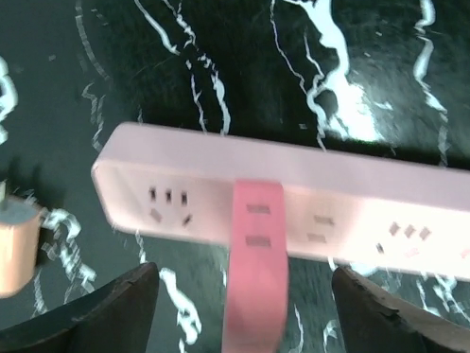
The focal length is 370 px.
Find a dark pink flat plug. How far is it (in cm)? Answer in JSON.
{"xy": [256, 280], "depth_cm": 10.2}
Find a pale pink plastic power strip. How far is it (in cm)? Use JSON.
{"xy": [439, 218], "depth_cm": 14.1}
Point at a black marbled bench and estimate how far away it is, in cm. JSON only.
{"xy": [420, 52], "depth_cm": 15.3}
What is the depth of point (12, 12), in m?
0.155
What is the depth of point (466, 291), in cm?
20.1
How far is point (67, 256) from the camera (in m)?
0.206
